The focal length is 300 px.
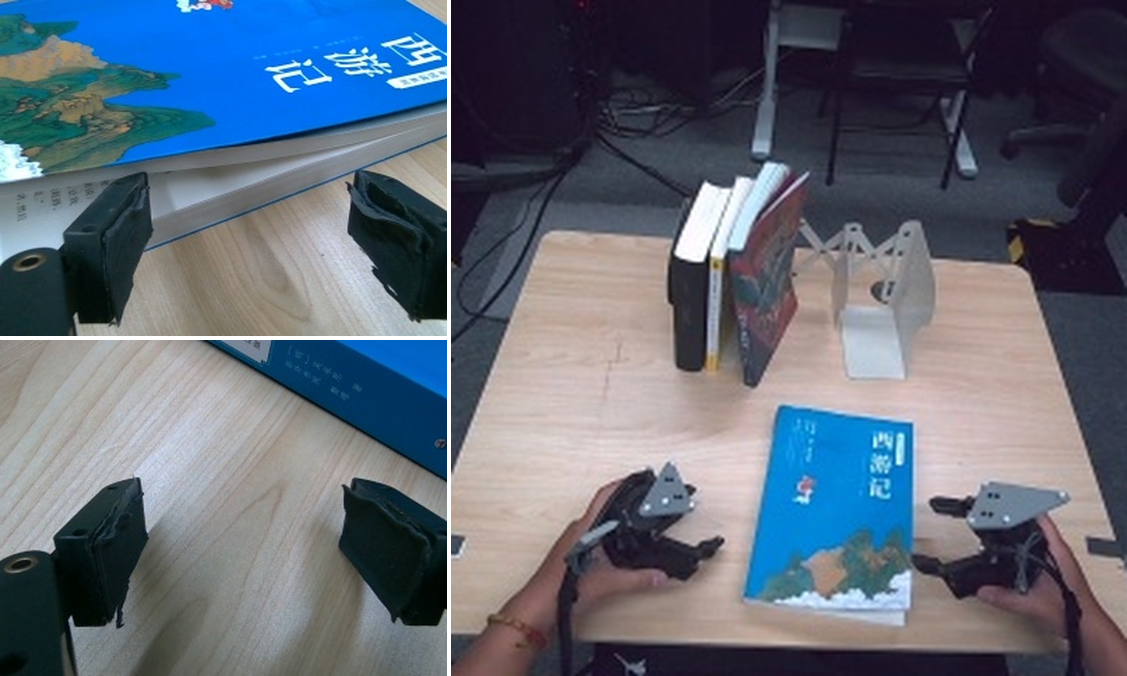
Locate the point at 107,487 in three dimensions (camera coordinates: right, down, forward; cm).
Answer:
(-3.3, -0.6, 8.6)

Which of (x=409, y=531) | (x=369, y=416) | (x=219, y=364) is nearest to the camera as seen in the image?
(x=409, y=531)

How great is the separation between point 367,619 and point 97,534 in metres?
0.082

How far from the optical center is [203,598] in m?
0.096

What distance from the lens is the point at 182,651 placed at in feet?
0.292

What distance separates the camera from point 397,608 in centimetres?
7.1

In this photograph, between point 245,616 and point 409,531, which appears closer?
point 409,531

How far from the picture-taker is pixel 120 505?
78mm

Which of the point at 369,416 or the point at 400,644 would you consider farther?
the point at 369,416

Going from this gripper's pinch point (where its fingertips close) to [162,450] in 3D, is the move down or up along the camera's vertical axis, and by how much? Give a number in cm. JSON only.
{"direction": "up", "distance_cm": 2.5}

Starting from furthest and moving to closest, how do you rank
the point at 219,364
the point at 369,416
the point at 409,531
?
the point at 219,364
the point at 369,416
the point at 409,531

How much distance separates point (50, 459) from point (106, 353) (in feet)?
0.203

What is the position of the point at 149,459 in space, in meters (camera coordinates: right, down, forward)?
(-0.029, -0.019, 0.117)

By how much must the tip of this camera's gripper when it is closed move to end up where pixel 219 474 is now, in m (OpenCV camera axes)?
(-0.011, -0.014, 0.003)

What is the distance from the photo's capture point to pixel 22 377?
0.137 meters

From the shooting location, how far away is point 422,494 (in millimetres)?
112

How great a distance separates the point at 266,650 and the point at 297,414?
0.299 feet

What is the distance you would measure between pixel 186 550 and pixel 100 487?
0.041 meters

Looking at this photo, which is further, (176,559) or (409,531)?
(176,559)

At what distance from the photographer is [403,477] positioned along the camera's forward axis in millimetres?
115

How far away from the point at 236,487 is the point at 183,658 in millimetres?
59

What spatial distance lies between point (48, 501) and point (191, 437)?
5.8 centimetres

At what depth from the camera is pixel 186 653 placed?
0.089 m

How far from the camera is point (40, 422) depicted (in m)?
0.125

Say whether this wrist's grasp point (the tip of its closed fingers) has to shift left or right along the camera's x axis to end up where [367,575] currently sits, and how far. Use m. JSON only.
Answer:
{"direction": "right", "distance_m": 0.029}

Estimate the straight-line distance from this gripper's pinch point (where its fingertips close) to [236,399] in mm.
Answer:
53

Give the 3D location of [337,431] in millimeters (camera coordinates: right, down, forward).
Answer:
(46, -31, 124)
